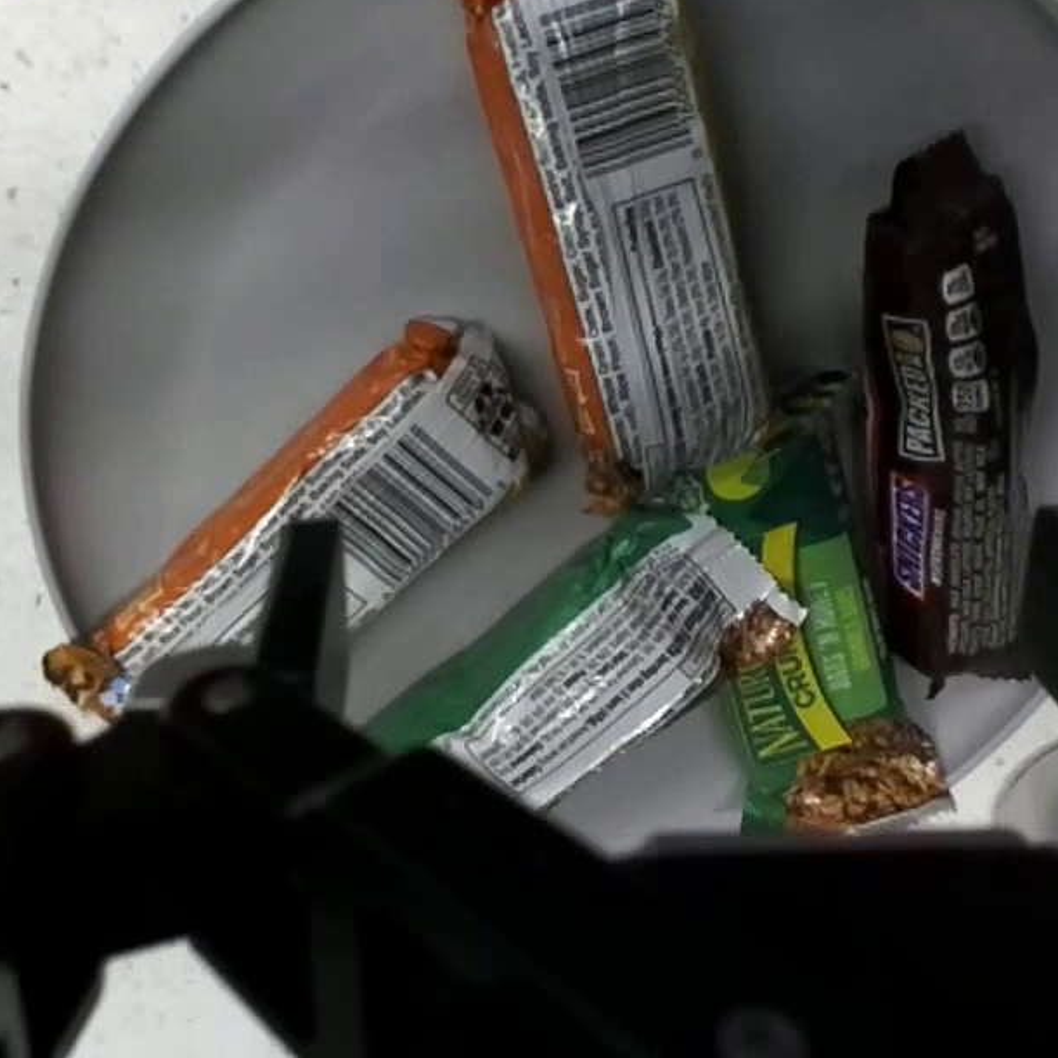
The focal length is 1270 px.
### Length of the brown bar at x=946, y=419 (longest side), in m?
At full length, the brown bar at x=946, y=419 measures close to 0.124 meters.

### Is the breadth of the brown bar at x=946, y=419 smaller than 0.02 meters? (Y/N)
N

### What's the distance from my viewpoint to the plate, in m?
The z-distance from the camera to the plate is 0.273 meters.

### How far would I have to move to get from the yellow-green bar at x=851, y=643 to the plate at x=300, y=225 in a straight line, in m?
The plate lies at a distance from the yellow-green bar at x=851, y=643 of about 0.157 meters.

### Straight-line distance, the sink-side orange bar at x=366, y=497 to the green bar at x=579, y=660, in m?
The distance of the sink-side orange bar at x=366, y=497 from the green bar at x=579, y=660 is about 0.060 meters.

